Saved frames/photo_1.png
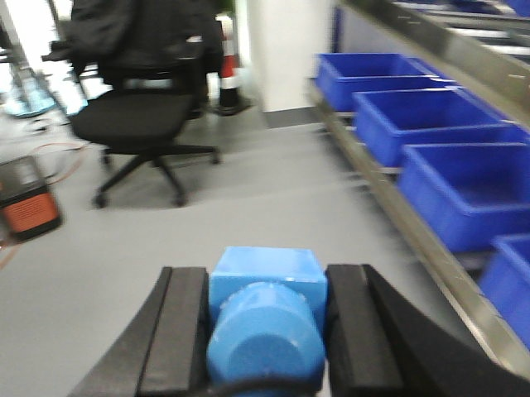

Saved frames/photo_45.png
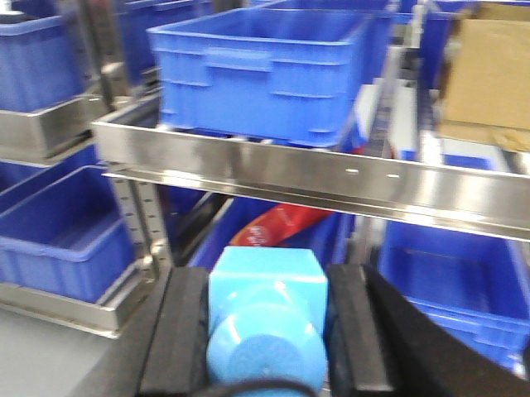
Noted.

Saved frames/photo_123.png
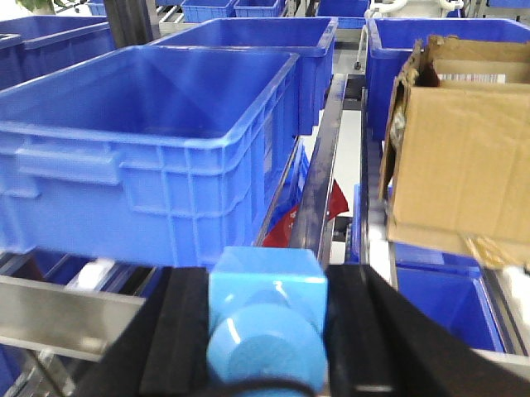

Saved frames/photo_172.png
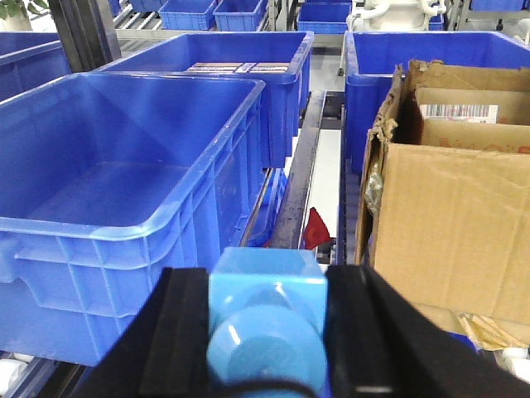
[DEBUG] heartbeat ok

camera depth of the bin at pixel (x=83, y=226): 0.29 m.
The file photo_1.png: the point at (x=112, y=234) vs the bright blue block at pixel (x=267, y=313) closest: The bright blue block at pixel (x=267, y=313).
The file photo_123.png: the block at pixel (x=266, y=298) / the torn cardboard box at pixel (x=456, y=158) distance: 0.39 m.
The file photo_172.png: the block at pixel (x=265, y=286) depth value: 0.10 m.
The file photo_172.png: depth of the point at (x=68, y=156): 0.66 m.
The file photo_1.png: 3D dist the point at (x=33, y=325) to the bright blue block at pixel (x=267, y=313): 1.61 m.
